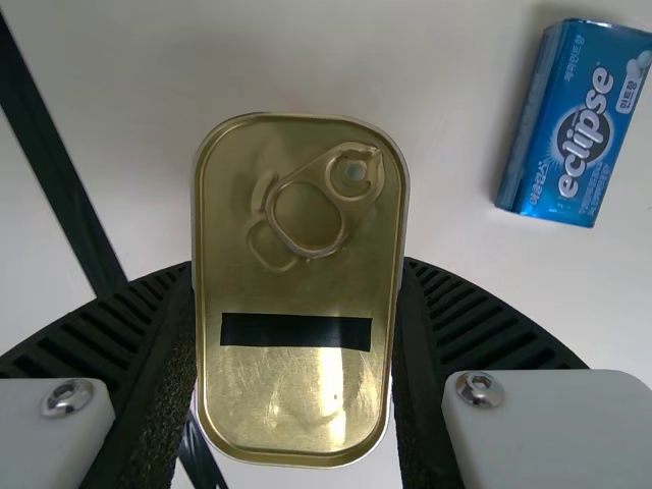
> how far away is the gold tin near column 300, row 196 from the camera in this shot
About 10.0 cm
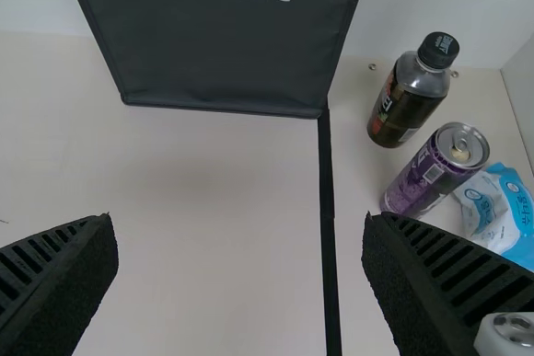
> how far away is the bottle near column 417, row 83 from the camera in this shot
About 42.1 cm
